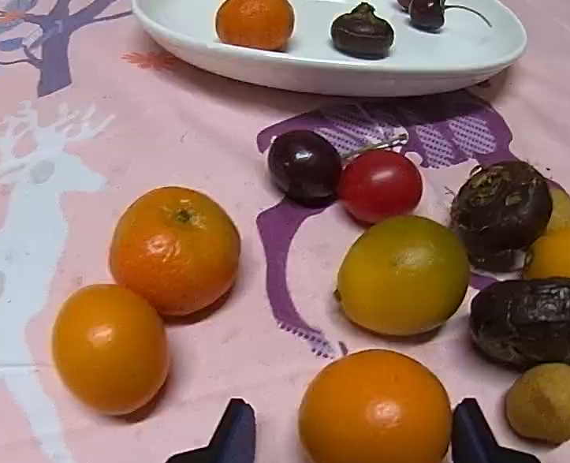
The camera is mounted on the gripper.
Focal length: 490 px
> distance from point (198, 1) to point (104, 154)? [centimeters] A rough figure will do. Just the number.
16
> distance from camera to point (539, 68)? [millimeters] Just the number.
297
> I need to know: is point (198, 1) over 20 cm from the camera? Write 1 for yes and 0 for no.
1
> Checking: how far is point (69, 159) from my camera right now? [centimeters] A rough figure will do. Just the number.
21
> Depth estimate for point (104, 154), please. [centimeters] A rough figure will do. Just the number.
21
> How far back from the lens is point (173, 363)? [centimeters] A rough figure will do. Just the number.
14
